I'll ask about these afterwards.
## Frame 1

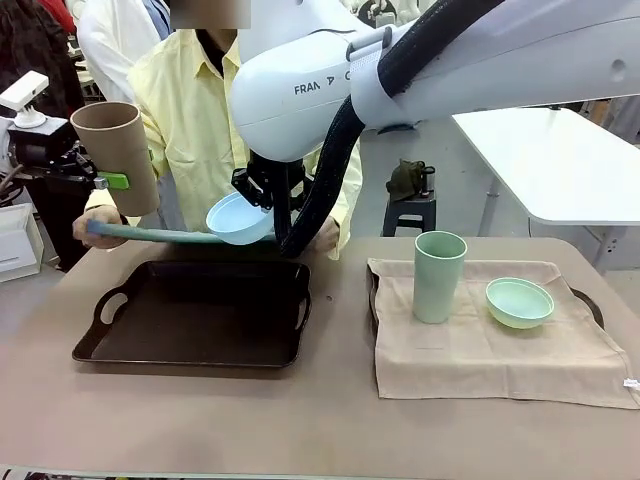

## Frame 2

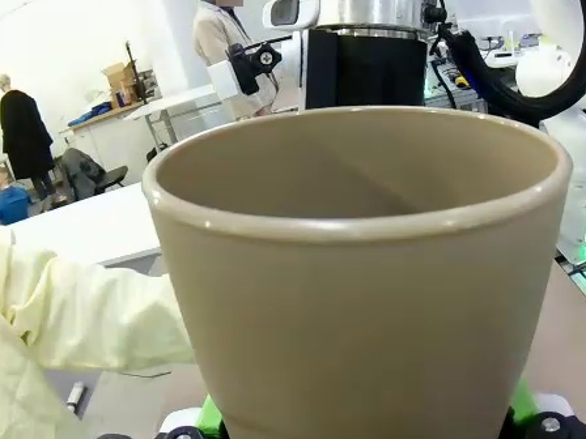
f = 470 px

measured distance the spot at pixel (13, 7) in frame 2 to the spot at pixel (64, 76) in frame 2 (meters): 0.97
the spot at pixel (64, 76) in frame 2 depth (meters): 4.34
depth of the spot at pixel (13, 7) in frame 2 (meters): 3.94
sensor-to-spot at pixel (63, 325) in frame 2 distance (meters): 0.49
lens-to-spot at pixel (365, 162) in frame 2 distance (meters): 0.13
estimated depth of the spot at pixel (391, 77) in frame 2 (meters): 0.29
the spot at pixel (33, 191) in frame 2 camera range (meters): 4.66
